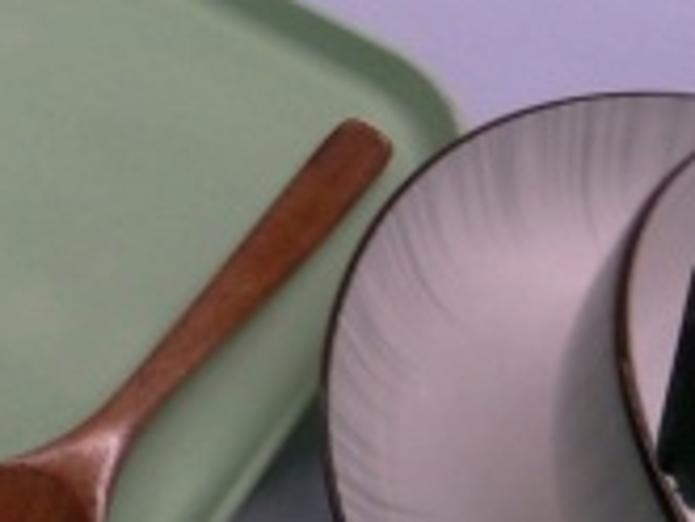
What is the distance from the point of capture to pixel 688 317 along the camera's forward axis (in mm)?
97

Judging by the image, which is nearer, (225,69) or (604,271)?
(604,271)

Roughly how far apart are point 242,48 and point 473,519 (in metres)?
0.137

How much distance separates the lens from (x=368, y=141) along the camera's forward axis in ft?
0.766

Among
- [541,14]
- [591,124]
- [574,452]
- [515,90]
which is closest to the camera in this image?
[574,452]

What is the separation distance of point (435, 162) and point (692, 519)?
100 mm

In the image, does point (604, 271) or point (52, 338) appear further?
point (52, 338)

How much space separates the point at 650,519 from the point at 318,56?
0.162 metres

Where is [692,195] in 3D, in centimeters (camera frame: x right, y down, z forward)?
(5.2, -1.0, 15.8)

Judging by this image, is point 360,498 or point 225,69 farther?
point 225,69

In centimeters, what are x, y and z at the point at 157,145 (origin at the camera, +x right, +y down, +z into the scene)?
(-4.8, -2.9, 22.7)

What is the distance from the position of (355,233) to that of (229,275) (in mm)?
36

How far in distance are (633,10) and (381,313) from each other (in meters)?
0.162

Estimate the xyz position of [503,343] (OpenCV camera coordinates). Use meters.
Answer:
(0.032, 0.018, 0.212)

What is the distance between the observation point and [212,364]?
194 millimetres

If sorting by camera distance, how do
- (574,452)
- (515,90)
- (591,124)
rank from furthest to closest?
(515,90) > (591,124) > (574,452)

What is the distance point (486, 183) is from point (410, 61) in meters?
0.049

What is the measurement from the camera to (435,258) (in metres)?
0.206

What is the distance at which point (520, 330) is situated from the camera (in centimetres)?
21.5

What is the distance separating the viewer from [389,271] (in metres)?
0.193

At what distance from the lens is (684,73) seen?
28.8 cm

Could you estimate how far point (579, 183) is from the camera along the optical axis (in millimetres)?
231

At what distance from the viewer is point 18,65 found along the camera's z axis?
23.1 cm
